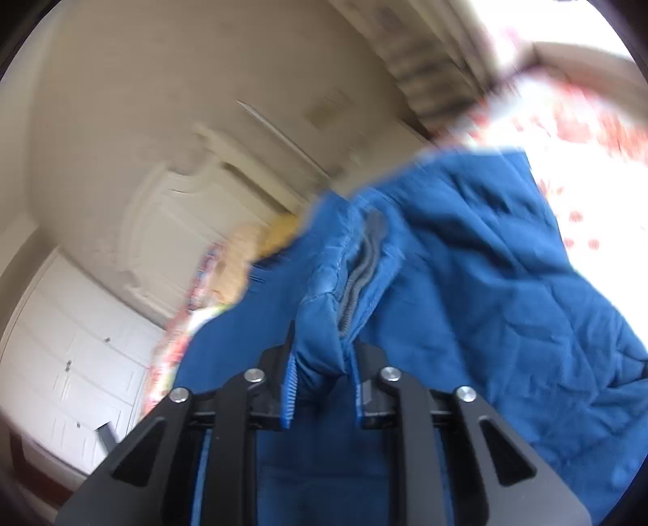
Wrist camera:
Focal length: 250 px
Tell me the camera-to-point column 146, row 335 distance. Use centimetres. The distance between the lens and point column 146, row 335 is 181.5 centimetres.
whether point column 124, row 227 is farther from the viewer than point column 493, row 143 yes
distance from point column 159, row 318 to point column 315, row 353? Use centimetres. The straight-line distance between point column 159, row 318 and point column 315, row 353 is 226.9 centimetres.
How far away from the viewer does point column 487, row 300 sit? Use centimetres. Along the camera's viewing axis, point column 487, row 300 is 9.5 centimetres out.
